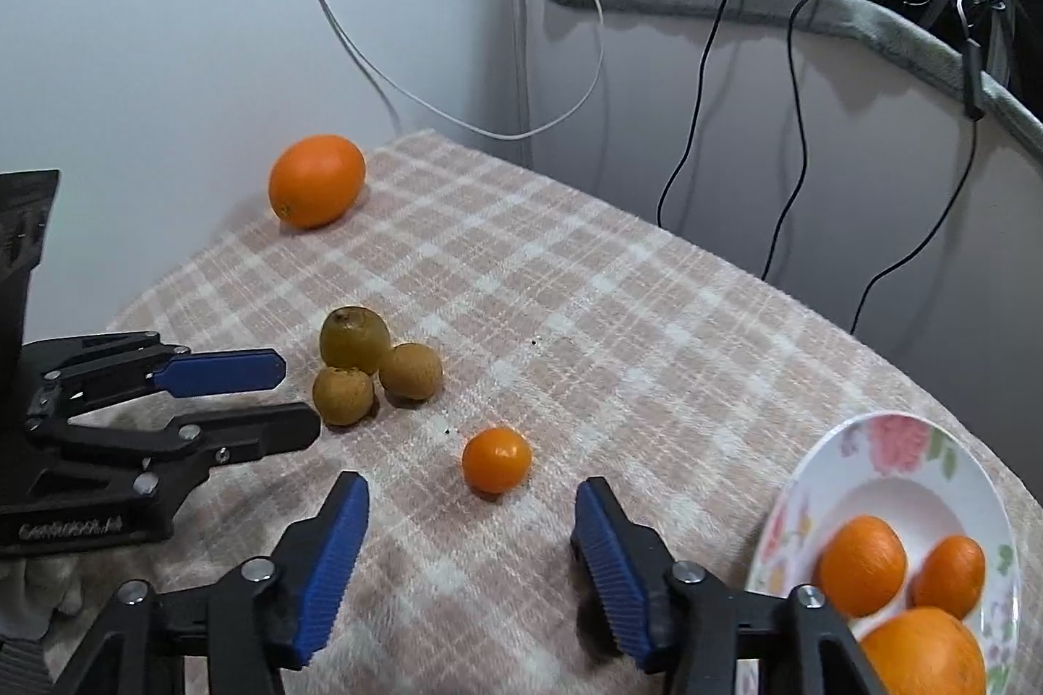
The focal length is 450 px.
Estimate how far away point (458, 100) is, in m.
0.414
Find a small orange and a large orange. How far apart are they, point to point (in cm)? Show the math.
Small orange: pixel (498, 457), depth ~ 15.0 cm
Large orange: pixel (317, 179), depth ~ 26.6 cm
Difference across the image ~ 19.2 cm
Depth difference = 26.6 - 15.0 = 11.6 cm
Distance = sqrt(difference across the image**2 + depth difference**2) = sqrt(19.2**2 + 11.6**2) = 22.4 cm
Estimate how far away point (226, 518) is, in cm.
16.4
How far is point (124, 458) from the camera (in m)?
0.101
